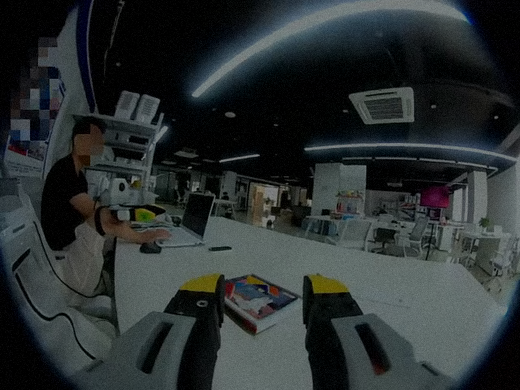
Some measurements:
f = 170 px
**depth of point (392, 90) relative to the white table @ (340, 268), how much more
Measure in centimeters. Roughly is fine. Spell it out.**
sixty-five centimetres

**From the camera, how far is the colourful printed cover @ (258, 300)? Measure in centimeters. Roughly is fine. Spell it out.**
thirty-seven centimetres

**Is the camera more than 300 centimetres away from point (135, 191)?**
no

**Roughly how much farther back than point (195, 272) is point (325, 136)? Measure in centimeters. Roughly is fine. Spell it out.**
three hundred nine centimetres

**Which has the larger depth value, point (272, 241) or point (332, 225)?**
point (332, 225)

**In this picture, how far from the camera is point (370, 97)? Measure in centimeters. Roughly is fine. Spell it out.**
one hundred sixty-four centimetres

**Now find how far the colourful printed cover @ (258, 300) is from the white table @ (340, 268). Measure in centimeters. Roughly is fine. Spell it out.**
forty-seven centimetres

